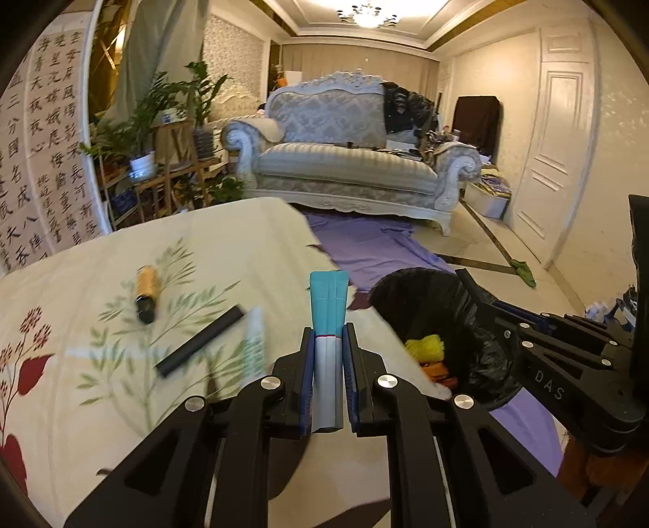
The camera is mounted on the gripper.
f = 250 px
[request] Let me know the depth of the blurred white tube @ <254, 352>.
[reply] Around 0.175 m.
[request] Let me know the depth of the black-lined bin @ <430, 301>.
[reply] Around 0.431 m.
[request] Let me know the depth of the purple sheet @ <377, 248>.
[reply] Around 1.497 m.
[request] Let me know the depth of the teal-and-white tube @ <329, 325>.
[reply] Around 0.126 m.
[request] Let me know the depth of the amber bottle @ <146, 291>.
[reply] Around 0.202 m.
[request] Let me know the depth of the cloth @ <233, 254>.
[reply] Around 0.292 m.
